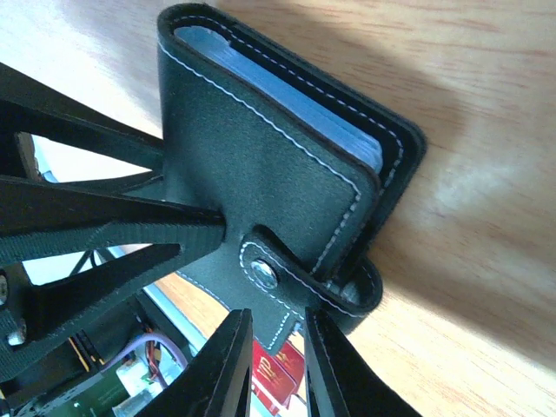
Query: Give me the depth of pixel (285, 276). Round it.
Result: 9 centimetres
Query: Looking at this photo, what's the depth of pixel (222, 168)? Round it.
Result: 9 centimetres
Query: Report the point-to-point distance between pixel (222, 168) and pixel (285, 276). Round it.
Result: 3 centimetres
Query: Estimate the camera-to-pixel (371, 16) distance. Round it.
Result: 6 centimetres
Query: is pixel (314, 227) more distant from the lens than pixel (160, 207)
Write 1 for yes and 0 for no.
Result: 0
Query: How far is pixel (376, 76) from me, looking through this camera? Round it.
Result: 7 centimetres
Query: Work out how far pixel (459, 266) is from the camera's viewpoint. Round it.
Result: 8 centimetres
